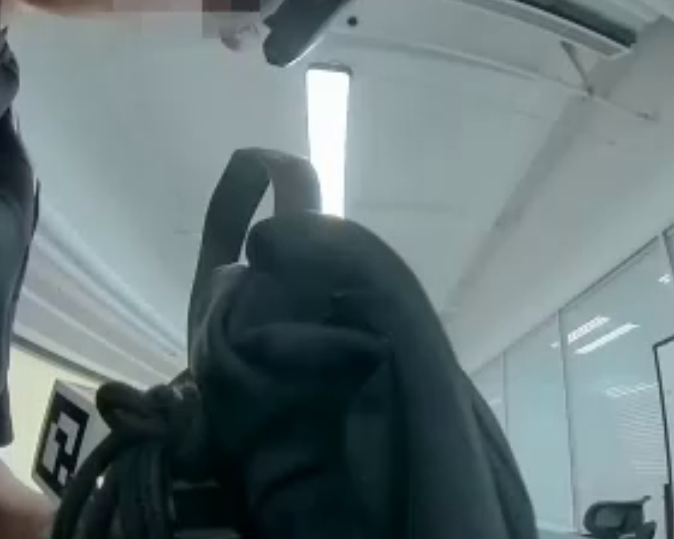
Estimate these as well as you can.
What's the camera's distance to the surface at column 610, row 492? That's 1.457 meters.
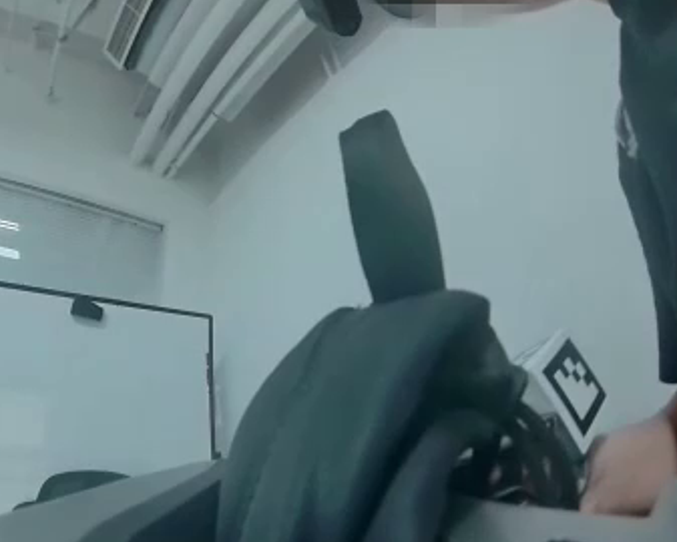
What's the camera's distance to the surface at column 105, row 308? That's 0.902 meters.
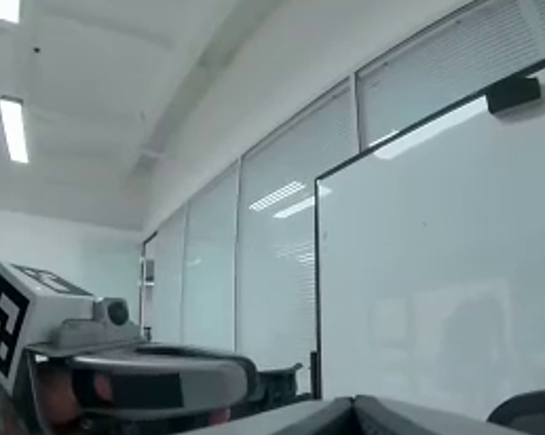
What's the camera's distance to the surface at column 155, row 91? That's 3.283 meters.
